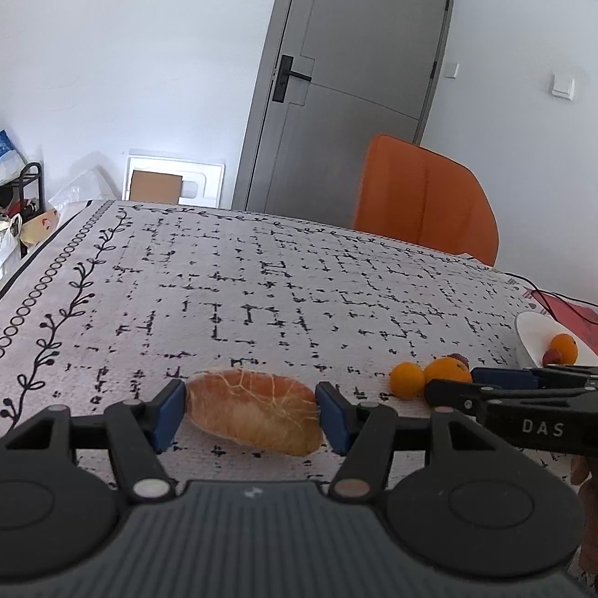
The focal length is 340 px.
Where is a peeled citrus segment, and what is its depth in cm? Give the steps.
Position in the image: (256, 410)
Edges: (247, 446), (261, 372)
Span in pixels = √((261 − 247)² + (446 − 372)²) = 75 px
Real span ≈ 3.2 cm
Depth = focal length × real span / span in pixels = 340 × 3.2 / 75 = 14.5 cm
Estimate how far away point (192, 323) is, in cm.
23.2
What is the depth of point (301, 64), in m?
1.261
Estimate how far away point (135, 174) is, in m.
1.455
